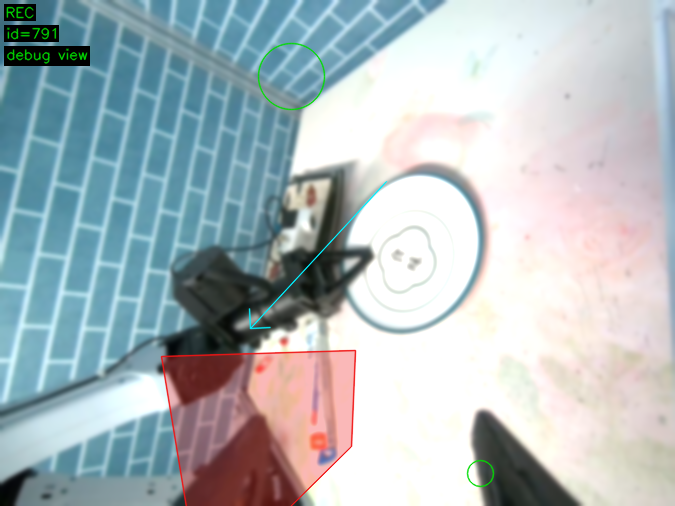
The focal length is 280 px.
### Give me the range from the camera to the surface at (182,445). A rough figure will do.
~29 inches

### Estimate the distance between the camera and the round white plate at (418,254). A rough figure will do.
~13 inches

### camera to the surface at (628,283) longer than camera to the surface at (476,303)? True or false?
False

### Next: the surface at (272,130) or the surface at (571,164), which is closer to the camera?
The surface at (571,164)

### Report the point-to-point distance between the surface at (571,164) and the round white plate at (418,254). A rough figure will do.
~6 inches

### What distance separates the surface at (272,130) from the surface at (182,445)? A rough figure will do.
~31 inches

